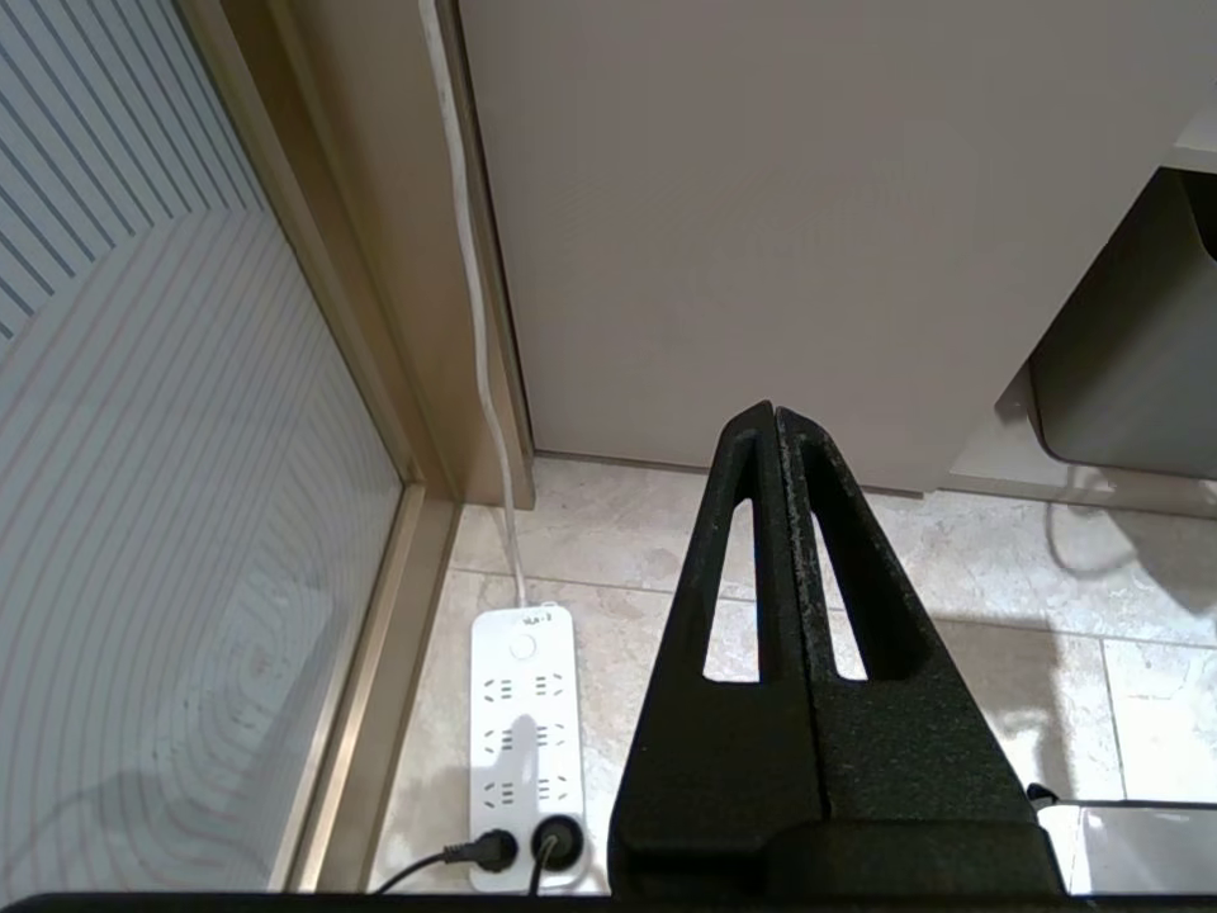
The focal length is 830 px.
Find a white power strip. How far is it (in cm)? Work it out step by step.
Pixel: (525, 657)
Endpoints: (469, 748), (581, 748)
Apparent size = 581 - 469 = 112 px
True size ~ 9.3 cm
Depth = focal length * true size / apparent size = 830 * 9.3 / 112 = 68.9 cm
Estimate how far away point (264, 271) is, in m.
0.42
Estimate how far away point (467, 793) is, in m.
0.69
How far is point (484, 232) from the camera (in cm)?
54.7
